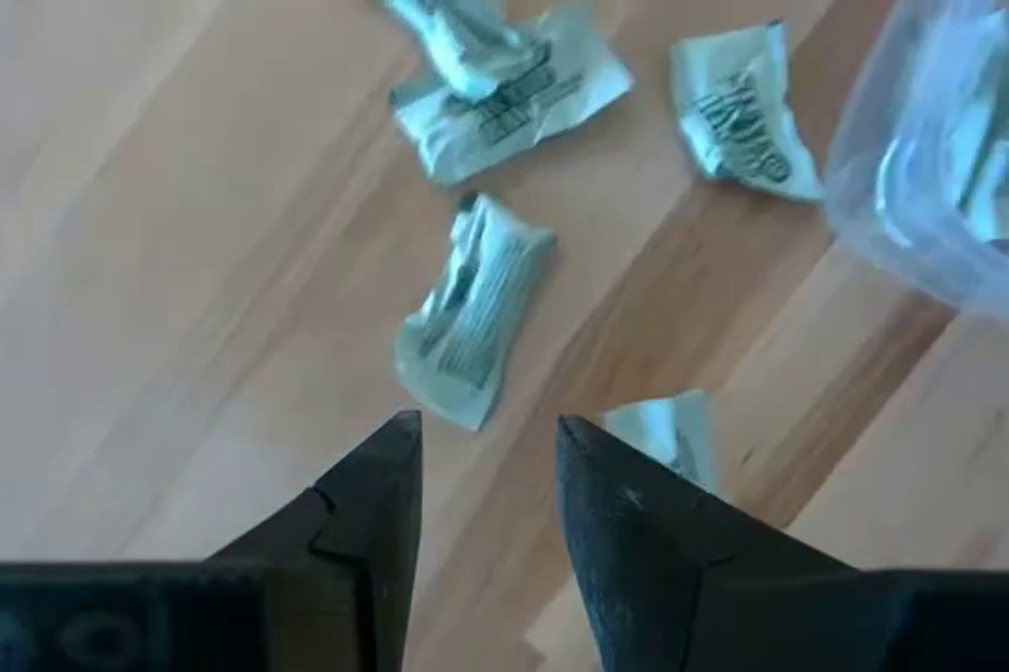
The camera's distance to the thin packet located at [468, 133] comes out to 163 millimeters.
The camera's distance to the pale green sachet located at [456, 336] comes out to 170 millimeters.
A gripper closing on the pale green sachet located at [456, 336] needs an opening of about 26 millimeters.
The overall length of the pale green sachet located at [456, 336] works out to 58 millimeters.
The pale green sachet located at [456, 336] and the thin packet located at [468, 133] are 55 millimeters apart.
